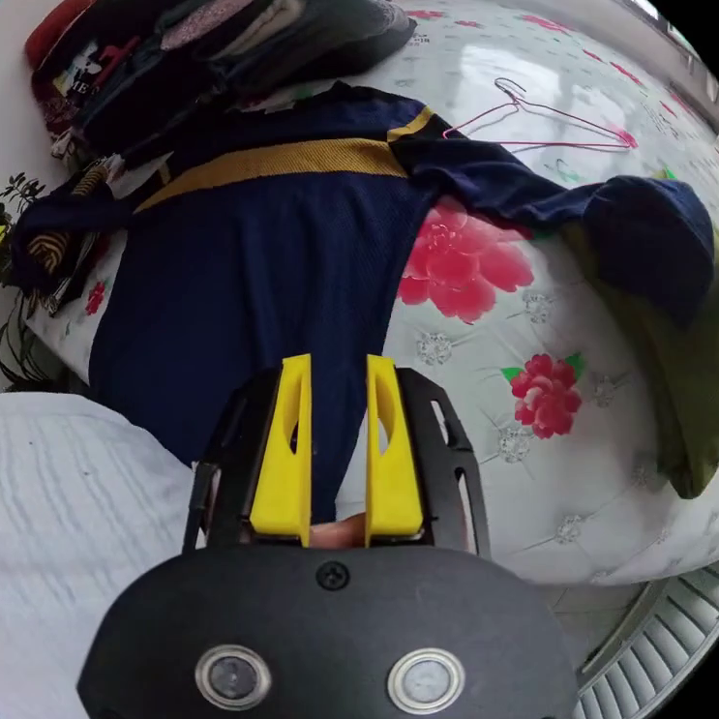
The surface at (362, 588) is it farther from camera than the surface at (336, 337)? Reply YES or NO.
NO.
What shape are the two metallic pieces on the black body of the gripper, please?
The two metallic pieces are round.
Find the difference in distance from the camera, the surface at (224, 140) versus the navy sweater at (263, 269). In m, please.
0.081 m.
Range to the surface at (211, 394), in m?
0.277 m.
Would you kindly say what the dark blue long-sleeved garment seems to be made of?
It seems to be made of a knitted fabric.
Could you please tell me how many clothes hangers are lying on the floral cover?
There is one clothes hanger on the floral cover.
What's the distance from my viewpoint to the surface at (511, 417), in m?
0.226 m.
